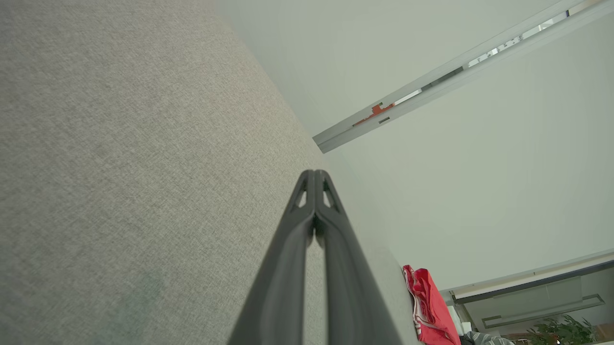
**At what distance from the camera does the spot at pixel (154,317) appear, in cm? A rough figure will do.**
I'd say 14cm.

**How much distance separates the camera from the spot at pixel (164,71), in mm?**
Looks like 219mm.

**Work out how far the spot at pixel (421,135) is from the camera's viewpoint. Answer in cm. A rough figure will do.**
It's roughly 76cm from the lens.

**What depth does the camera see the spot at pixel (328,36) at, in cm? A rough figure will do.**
The depth is 65cm.

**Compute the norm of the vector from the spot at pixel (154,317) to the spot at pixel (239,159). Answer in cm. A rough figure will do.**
Roughly 15cm in a straight line.

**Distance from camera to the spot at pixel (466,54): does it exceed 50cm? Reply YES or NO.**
YES

